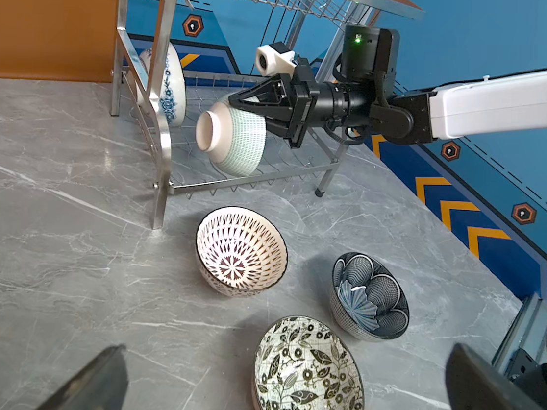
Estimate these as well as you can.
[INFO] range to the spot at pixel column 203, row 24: 66.3 cm
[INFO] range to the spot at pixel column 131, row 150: 50.4 cm
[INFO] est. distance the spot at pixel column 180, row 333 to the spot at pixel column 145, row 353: 3.7 cm
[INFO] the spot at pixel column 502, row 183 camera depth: 70.2 cm
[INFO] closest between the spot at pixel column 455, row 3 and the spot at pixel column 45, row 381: The spot at pixel column 45, row 381
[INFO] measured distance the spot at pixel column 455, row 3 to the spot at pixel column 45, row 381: 90.7 cm
